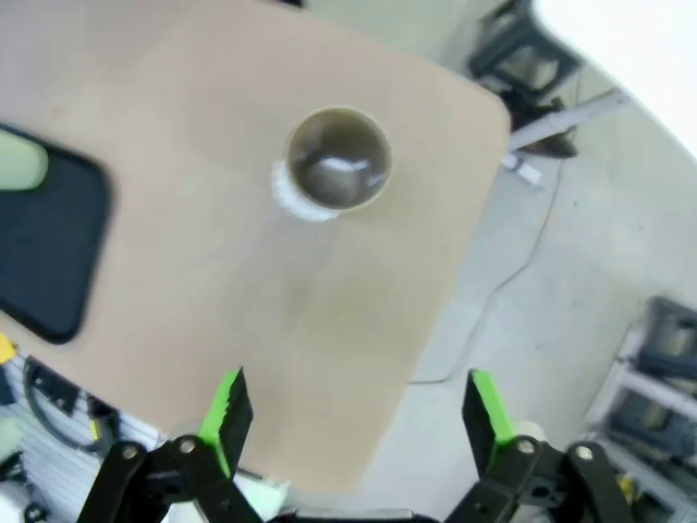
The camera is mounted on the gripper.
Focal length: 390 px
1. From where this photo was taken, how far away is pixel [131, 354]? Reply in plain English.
It's roughly 1.5 ft from the lens.
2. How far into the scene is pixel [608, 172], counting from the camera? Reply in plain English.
Estimated at 4.5 ft.
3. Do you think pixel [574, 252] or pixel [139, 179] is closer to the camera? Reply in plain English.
Pixel [139, 179] is nearer the lens.
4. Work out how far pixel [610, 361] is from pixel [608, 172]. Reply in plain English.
It comes to 2.7 ft.
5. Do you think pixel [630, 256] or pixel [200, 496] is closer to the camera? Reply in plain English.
Should be pixel [200, 496].
